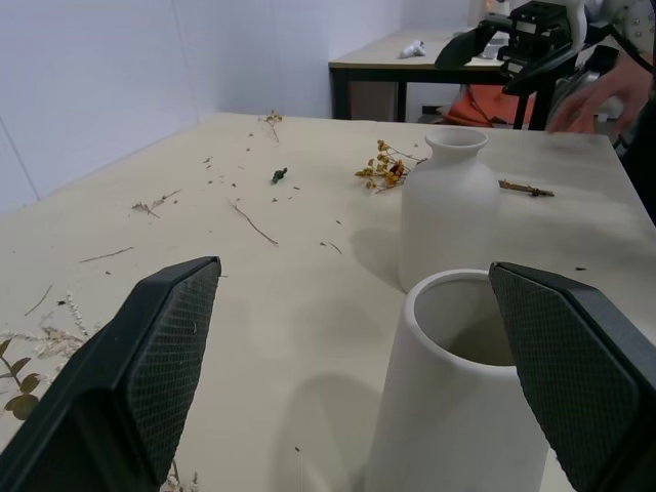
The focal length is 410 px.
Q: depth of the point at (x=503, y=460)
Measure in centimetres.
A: approximately 13.6 cm
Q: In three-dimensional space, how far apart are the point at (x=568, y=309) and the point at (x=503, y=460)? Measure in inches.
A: approximately 3.5 in
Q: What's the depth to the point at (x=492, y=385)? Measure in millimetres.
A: approximately 126 mm
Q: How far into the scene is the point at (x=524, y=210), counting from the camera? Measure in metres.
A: approximately 0.458 m
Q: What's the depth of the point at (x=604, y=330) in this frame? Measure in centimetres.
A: approximately 6.6 cm
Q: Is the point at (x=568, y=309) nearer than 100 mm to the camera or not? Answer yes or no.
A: yes
